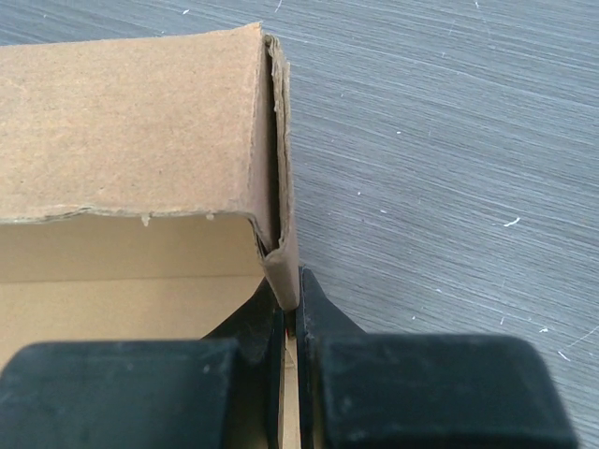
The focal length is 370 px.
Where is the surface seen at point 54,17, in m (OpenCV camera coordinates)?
(-0.217, -0.192, 0.329)

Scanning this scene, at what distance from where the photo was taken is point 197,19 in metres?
0.318

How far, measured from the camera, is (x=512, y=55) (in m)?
0.287

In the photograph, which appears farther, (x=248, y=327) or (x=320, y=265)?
(x=320, y=265)

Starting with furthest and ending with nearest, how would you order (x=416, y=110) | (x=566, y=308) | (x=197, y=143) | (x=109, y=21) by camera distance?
1. (x=109, y=21)
2. (x=416, y=110)
3. (x=566, y=308)
4. (x=197, y=143)

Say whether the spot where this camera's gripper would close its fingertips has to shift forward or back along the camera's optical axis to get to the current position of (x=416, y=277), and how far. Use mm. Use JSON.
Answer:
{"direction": "forward", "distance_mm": 97}

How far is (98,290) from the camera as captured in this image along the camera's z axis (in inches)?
10.21

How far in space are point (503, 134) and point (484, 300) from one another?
125 millimetres

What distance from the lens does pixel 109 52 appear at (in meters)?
0.110

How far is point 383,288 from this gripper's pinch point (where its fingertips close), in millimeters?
117

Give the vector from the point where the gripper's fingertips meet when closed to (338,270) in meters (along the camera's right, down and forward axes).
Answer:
(0.032, 0.011, 0.102)

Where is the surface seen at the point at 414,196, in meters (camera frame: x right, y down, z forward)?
(0.085, -0.023, 0.262)

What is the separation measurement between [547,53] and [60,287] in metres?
0.409

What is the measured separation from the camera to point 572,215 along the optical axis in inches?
9.86

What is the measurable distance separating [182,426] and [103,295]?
0.846 feet

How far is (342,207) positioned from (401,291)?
7.1cm

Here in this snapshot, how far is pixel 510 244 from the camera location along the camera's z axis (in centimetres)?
24.8

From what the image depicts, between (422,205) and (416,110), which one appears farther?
(416,110)

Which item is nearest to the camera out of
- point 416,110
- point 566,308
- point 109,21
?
point 566,308

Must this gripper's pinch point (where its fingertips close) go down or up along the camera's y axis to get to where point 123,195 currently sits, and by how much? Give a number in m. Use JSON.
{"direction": "up", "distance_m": 0.025}

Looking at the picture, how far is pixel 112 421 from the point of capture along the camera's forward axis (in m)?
0.030

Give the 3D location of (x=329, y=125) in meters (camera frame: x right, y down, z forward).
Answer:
(0.027, -0.079, 0.281)

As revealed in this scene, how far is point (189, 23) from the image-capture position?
317 mm

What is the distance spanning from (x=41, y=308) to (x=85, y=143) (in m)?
0.223

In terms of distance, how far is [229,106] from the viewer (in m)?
0.091

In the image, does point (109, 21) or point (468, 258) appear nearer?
point (468, 258)

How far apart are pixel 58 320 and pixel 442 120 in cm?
31.4
